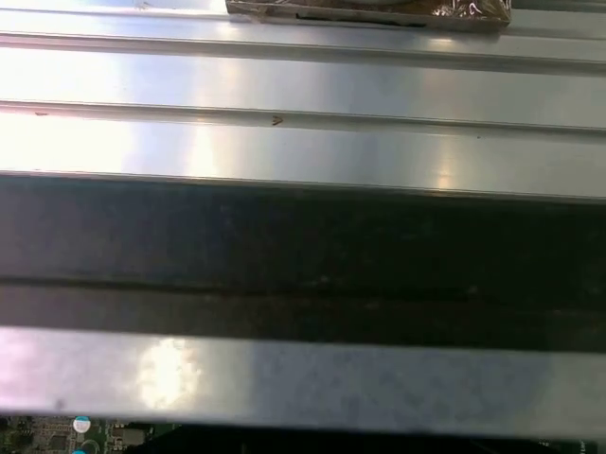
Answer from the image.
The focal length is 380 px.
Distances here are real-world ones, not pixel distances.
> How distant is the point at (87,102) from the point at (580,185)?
roughly 0.281 metres
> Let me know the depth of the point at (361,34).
Maybe 0.213 metres.
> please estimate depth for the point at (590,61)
That's 0.209 metres.
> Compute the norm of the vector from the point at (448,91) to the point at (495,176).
~0.055 metres
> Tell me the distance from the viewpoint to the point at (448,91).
The depth is 0.210 metres.
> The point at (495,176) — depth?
It's about 0.210 metres away.
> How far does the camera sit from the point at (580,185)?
Looks like 0.208 metres.
